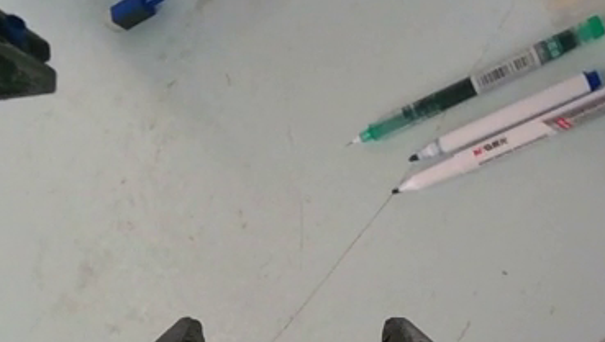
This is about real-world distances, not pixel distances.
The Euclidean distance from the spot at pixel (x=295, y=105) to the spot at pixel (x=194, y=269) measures 0.101 m.
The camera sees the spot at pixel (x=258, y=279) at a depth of 0.354 m.
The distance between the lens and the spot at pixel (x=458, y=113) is 0.331 m.
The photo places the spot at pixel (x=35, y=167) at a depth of 0.442 m.
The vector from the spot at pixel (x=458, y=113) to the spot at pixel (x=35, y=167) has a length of 0.265 m.
